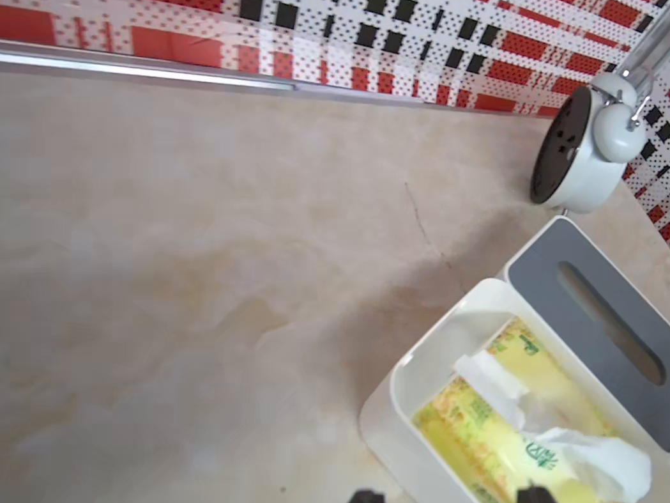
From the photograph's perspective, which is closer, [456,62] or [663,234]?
[456,62]

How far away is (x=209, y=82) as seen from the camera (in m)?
0.409

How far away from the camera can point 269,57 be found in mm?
448

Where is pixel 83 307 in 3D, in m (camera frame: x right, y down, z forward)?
(-0.129, 0.029, 0.276)

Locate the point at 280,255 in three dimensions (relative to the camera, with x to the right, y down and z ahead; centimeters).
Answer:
(-3.4, 0.4, 32.4)

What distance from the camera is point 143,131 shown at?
0.355 metres

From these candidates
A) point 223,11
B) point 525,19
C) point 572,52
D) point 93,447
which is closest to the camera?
point 93,447

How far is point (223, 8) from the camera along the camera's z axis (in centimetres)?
41.6

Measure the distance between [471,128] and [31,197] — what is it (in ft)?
1.262

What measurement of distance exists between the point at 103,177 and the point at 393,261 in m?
0.198

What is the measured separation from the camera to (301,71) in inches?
18.04

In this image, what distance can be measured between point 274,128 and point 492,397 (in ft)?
0.911

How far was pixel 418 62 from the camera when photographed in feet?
1.609

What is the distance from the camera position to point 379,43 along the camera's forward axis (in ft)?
1.526

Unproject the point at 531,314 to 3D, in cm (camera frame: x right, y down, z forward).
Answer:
(13.9, 4.2, 28.0)

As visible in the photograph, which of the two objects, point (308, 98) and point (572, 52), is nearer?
point (308, 98)

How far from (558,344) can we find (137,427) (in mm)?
251

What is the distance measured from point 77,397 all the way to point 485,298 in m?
0.232

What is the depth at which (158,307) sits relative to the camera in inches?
11.19

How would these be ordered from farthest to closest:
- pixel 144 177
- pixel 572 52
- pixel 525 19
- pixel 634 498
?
pixel 572 52 → pixel 525 19 → pixel 144 177 → pixel 634 498

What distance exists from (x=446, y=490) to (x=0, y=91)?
14.13 inches

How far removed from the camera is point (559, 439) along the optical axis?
0.643 feet

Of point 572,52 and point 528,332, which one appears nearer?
point 528,332
